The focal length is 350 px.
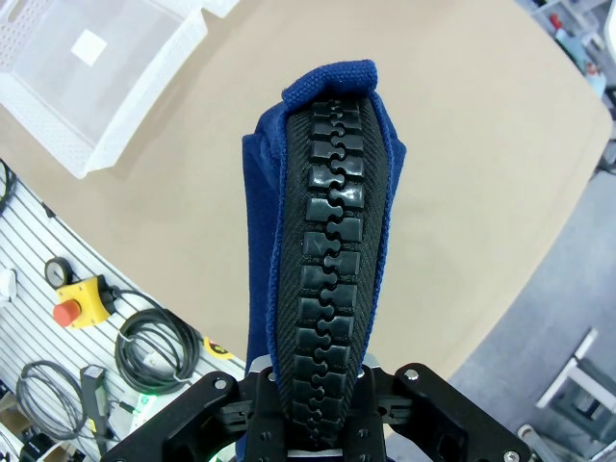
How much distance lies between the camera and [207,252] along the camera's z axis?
38.7 cm

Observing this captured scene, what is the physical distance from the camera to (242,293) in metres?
0.396

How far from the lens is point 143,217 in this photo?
0.378 meters

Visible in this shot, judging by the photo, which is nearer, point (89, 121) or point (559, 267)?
point (89, 121)

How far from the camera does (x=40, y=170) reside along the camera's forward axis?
365 mm

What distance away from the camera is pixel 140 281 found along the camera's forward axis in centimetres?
39.2

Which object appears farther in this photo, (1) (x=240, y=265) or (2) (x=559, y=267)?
(2) (x=559, y=267)

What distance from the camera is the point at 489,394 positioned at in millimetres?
1434

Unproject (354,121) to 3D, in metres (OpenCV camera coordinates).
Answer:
(0.011, -0.027, 0.079)

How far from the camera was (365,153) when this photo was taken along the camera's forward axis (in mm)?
79

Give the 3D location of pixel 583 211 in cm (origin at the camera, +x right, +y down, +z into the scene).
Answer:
(129.3, -12.7, 128.4)

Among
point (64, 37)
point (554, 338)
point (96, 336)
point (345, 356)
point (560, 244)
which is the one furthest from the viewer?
point (554, 338)

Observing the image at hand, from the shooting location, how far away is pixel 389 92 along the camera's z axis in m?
0.358

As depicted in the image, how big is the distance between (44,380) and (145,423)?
2.503ft

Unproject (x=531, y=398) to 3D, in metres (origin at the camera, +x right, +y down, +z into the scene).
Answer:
(1.182, 0.851, 1.453)

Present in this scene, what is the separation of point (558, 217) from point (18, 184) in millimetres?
896

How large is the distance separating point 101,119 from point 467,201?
44.7cm

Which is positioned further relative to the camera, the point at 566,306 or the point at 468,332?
the point at 566,306

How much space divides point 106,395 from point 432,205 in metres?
0.661

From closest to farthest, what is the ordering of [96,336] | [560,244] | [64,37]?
[64,37] < [96,336] < [560,244]

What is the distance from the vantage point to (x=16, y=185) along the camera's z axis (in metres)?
0.497

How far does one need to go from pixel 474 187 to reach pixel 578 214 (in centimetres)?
139.8

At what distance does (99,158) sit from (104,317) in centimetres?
31.3
